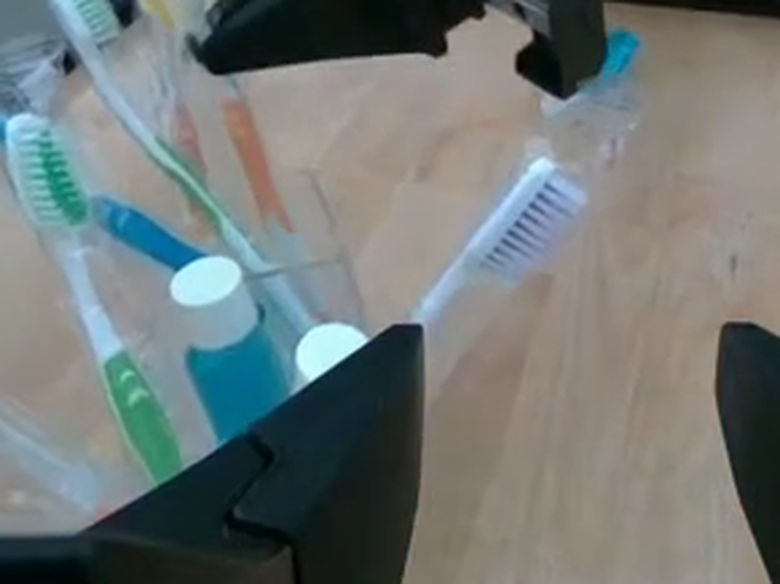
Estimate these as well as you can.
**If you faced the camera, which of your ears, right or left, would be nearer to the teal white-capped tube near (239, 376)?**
Right.

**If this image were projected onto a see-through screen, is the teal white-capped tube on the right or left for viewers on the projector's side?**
Left.

